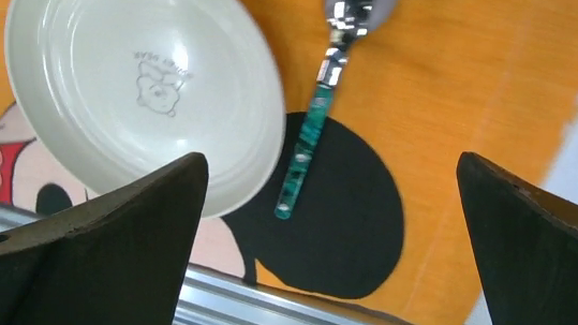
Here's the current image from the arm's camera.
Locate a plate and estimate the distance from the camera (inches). (x=139, y=65), 11 inches
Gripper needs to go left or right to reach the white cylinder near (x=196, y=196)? Not in view
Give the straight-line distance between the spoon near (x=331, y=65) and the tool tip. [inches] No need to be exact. 5
